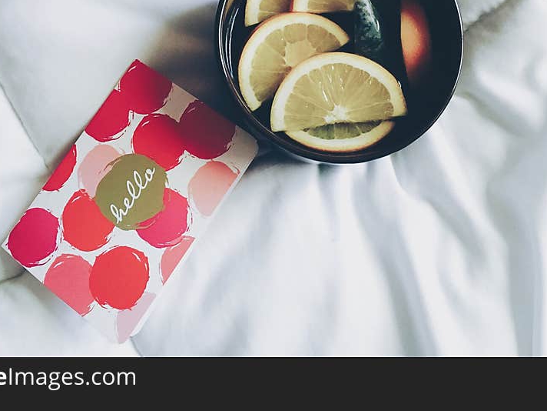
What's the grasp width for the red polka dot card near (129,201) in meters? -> It measures about 0.076 metres.
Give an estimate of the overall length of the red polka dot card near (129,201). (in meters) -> I'd guess 0.119 metres.
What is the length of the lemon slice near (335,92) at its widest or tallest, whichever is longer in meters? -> around 0.060 metres
